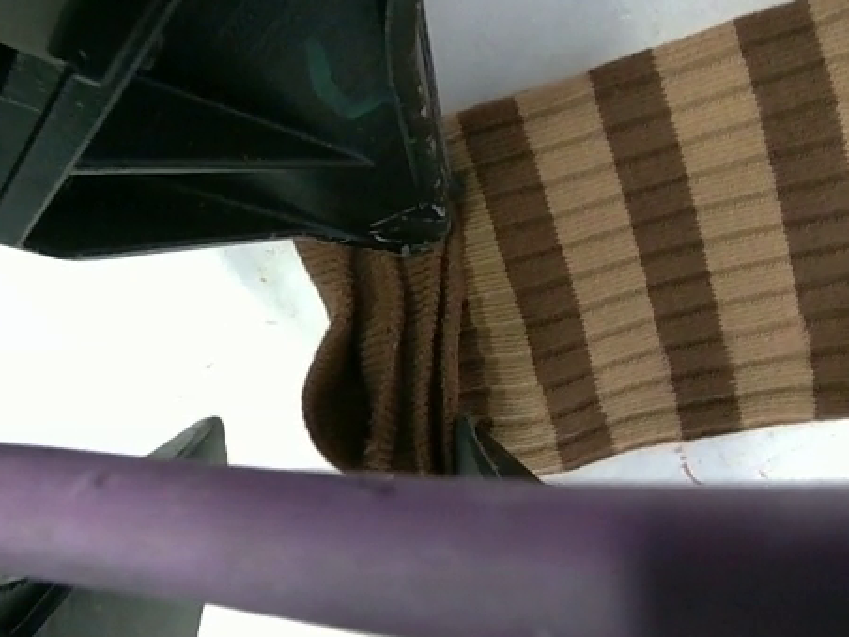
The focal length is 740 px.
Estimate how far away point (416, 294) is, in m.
0.154
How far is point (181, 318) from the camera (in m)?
0.189
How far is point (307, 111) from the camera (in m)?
0.104
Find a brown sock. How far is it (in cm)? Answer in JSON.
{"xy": [695, 247], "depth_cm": 14.3}
